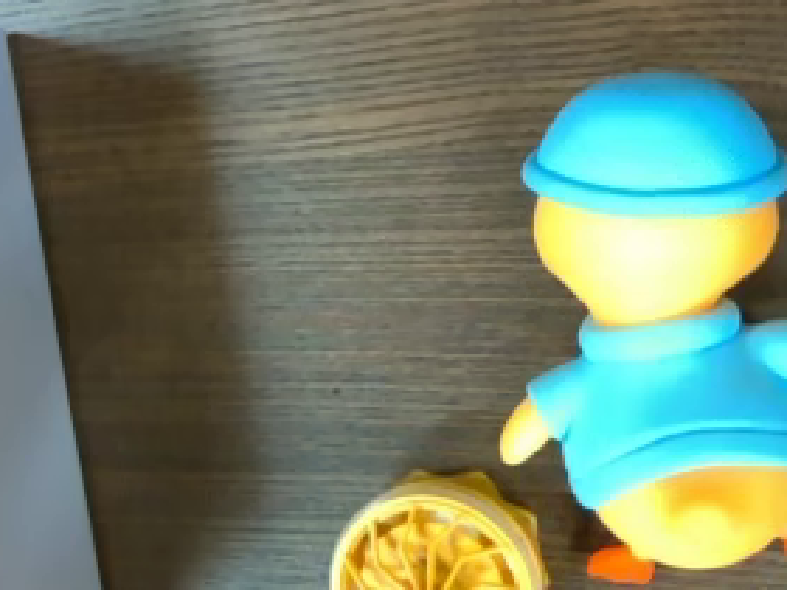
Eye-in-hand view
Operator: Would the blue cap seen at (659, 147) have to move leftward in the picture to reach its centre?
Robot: yes
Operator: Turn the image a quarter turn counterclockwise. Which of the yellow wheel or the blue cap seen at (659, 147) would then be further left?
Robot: the blue cap
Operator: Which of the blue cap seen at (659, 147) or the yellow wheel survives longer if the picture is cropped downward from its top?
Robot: the yellow wheel
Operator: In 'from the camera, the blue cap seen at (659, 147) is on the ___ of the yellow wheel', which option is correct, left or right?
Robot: right
